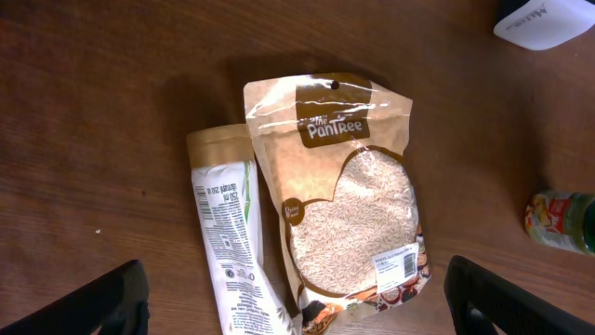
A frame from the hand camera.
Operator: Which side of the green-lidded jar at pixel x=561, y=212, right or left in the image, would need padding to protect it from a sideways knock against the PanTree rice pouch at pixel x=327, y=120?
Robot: left
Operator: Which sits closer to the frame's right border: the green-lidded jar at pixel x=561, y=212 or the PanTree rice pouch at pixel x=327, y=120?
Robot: the green-lidded jar
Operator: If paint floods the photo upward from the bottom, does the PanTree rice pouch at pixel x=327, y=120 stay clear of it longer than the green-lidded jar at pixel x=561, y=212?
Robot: yes
